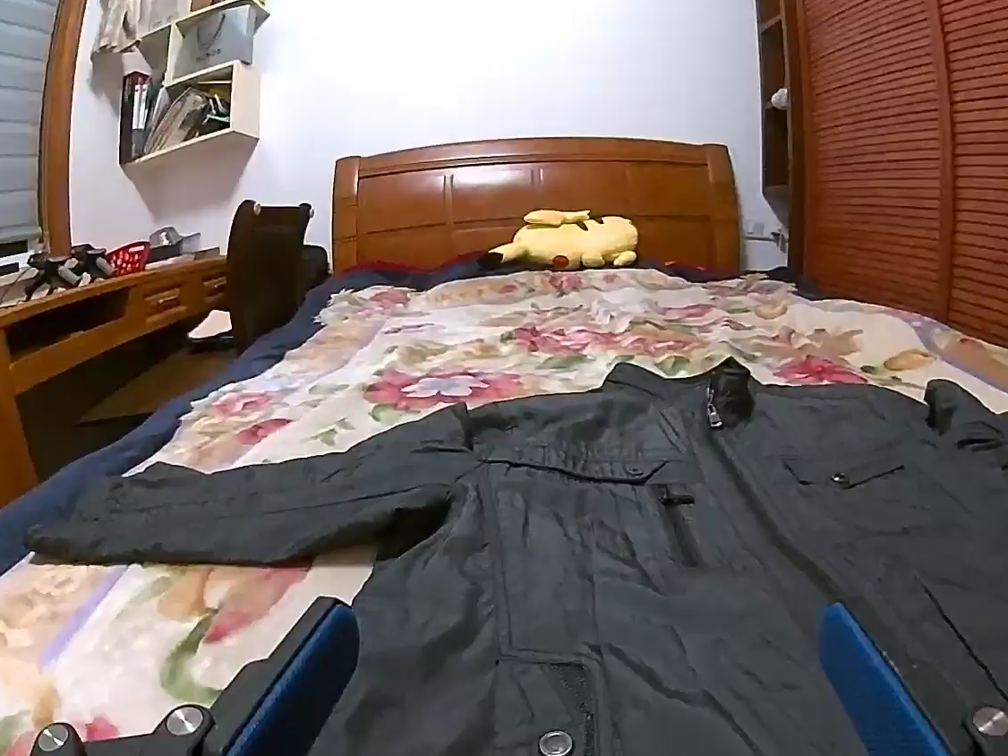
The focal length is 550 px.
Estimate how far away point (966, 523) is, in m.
0.32
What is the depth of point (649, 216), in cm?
174.8
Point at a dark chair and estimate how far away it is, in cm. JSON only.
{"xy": [261, 270], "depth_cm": 112.0}
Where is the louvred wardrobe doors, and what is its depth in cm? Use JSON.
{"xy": [1004, 118], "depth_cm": 67.7}
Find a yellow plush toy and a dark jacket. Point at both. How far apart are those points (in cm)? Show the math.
Yellow plush toy: pixel (575, 239), depth ≈ 156.4 cm
Dark jacket: pixel (646, 566), depth ≈ 29.4 cm
Gap across the image ≈ 69.2 cm
Depth gap = 156.4 − 29.4 = 127.0 cm
Total distance = √(gap across the image² + depth gap²) = √(69.2² + 127.0²) = 144.6 cm
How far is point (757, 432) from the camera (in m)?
0.49
